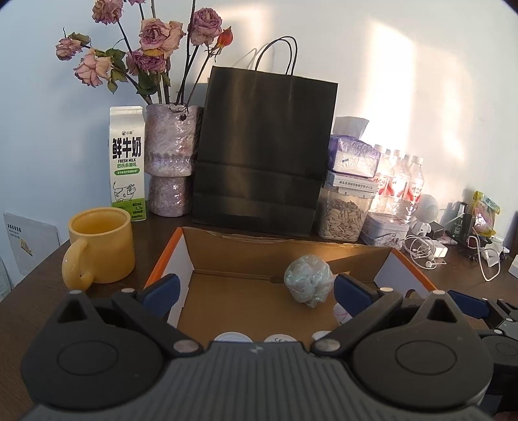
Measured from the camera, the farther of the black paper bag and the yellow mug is the black paper bag.
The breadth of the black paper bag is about 25.3 cm.
